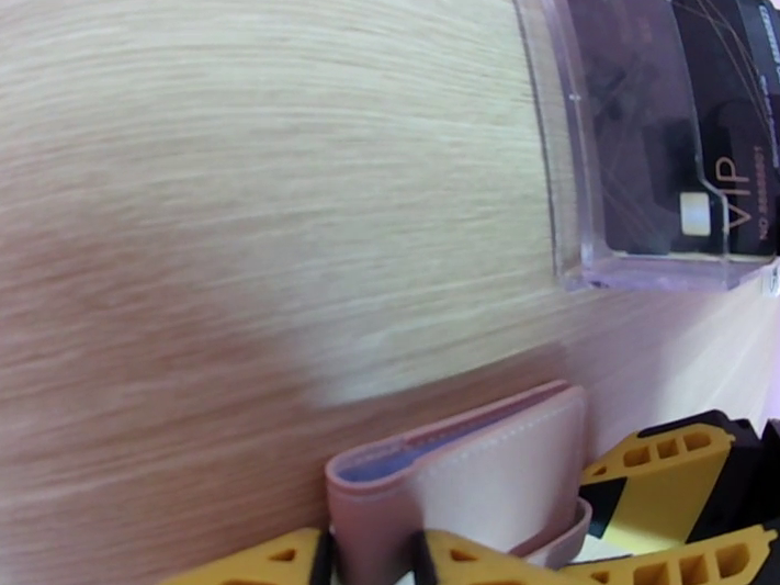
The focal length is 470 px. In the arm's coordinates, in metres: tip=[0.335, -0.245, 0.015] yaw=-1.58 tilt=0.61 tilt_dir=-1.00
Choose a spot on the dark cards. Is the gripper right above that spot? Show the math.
Dark cards: pixel (680, 131)
Going straight down, the gripper lands at: (375, 545)
Offset right in the image ≈ 0.075 m
Offset up in the image ≈ 0.096 m
Image right, in the arm's axes = (cos(yaw), sin(yaw)) = (cos(-1.58), sin(-1.58)) = (-0.009, -1.000)
Image up, in the arm's axes = (-sin(yaw), cos(yaw)) = (1.000, -0.009)
Move = offset right × image right + offset up × image up = 0.075 × (-0.009, -1.000) + 0.096 × (1.000, -0.009) = (0.095, -0.076) m
Goal = tip + move = (0.335, -0.245) + (0.095, -0.076) = (0.430, -0.321) m
Length of the move = √(0.095² + (-0.076)²) = 0.122 m
Lined up (within 0.02 m)? 0.122 ≥ 0.02, so no
